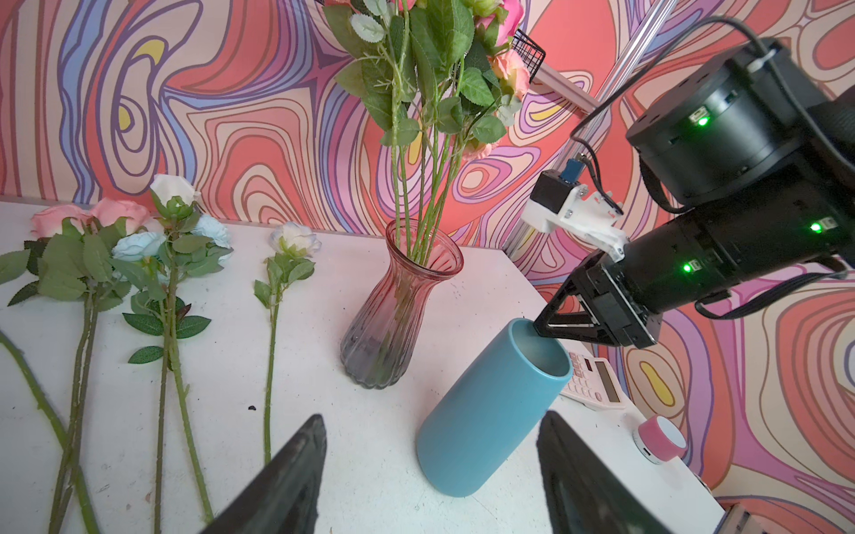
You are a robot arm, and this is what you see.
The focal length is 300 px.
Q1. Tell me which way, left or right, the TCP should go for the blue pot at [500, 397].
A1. right

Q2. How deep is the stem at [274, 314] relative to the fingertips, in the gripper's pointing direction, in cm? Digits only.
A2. 30.2

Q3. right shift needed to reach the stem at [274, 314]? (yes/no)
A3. no

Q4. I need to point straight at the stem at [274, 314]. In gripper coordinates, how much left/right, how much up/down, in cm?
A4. left: 23.1, down: 17.7

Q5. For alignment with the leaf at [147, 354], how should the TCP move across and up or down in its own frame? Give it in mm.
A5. left: 315, down: 148

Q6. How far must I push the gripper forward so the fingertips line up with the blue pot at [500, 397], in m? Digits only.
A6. 0.139

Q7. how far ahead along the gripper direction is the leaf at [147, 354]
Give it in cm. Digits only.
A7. 19.1

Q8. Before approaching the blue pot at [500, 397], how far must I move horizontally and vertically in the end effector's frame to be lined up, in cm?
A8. right: 6.8, down: 15.1

